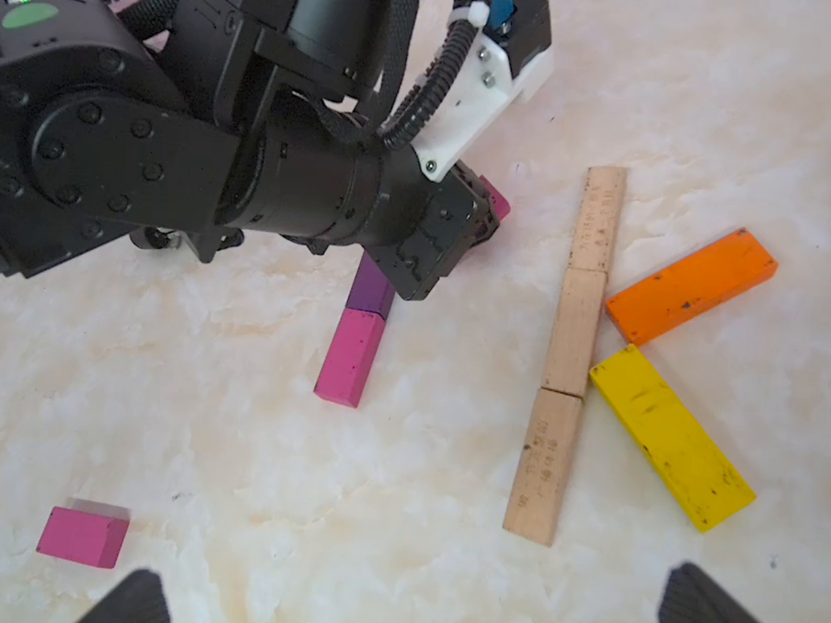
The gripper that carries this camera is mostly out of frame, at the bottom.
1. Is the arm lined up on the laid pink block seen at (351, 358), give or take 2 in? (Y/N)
N
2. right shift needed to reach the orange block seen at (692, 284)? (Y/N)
Y
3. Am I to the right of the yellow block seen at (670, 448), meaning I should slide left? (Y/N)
N
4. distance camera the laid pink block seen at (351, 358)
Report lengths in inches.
It's roughly 14.3 in from the lens.
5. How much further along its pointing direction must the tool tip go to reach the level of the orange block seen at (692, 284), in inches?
Still 8.6 in.
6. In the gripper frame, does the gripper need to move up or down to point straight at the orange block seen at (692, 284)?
It's down in the gripper's frame.
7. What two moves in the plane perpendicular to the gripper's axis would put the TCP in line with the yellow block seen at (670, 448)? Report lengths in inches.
Move 5.3 in right and 4.0 in down.
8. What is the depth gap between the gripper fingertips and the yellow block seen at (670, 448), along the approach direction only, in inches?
It's 6.0 in.
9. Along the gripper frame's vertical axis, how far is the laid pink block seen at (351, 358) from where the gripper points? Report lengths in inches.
It's 4.4 in down in the gripper's frame.
